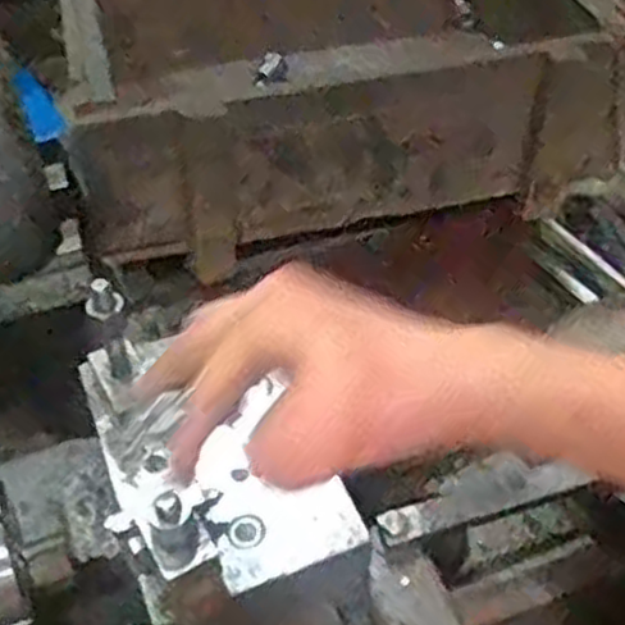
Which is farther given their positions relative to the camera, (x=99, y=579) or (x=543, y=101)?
(x=543, y=101)

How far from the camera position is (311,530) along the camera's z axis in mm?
472

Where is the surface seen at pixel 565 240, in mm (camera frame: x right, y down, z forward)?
(239, -68, 872)

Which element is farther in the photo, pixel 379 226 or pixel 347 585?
pixel 379 226

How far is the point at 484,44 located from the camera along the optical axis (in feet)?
2.66

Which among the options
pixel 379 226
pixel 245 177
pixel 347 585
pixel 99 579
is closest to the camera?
pixel 347 585

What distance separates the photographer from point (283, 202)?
644 millimetres

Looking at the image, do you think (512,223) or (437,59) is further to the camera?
(437,59)

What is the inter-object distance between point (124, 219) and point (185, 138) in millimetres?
77

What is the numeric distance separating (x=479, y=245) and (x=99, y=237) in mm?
285

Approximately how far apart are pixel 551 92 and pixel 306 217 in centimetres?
19.2

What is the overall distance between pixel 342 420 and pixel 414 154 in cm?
36.9

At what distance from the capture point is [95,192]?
0.63m

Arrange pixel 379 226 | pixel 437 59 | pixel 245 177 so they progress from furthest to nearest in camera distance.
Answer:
1. pixel 437 59
2. pixel 379 226
3. pixel 245 177

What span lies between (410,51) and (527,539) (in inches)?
17.42

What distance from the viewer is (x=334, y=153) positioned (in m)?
0.64

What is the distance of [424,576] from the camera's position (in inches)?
20.42

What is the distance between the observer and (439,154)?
667 mm

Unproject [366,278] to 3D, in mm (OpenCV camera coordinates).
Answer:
(42, -26, 713)

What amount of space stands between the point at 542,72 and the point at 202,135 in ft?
0.77

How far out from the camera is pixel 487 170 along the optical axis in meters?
0.68

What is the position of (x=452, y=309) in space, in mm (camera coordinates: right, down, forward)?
(111, -3, 733)

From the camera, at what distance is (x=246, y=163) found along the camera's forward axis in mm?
620
